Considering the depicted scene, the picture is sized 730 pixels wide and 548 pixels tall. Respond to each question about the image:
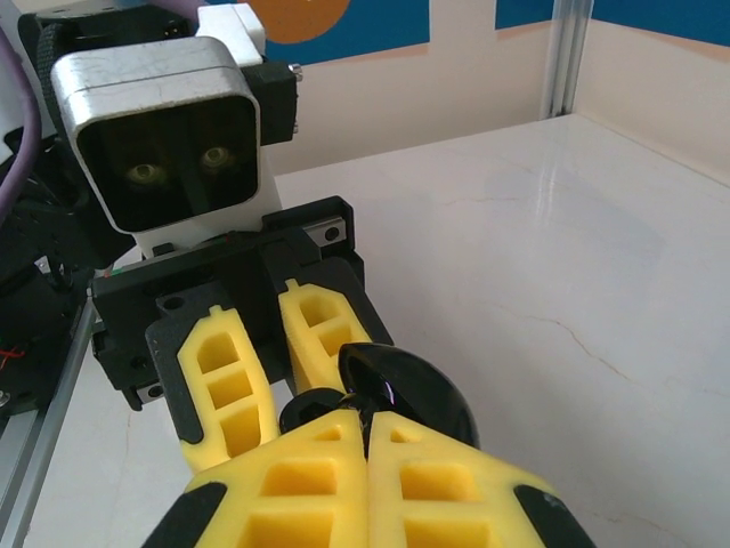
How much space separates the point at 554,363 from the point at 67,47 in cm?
35.0

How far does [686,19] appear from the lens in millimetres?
551

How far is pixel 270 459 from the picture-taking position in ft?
0.23

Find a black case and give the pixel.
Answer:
(402, 389)

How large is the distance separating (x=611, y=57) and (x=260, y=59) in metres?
0.74

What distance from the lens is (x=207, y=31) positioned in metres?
0.13

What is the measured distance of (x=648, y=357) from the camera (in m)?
0.34

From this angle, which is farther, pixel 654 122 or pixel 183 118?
pixel 654 122

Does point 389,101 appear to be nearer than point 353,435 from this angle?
No

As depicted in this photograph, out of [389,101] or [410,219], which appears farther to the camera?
[389,101]

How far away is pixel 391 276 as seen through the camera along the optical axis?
0.45m

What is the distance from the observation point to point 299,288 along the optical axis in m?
0.14

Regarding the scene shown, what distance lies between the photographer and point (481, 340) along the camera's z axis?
0.37 metres

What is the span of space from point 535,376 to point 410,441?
0.29 m

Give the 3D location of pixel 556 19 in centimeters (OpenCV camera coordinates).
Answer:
(30.8, -40.4, 70.6)

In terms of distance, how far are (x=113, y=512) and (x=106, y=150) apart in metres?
0.28

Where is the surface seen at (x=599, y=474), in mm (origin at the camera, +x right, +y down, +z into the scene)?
(147, 124, 275)

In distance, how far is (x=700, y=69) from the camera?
547mm
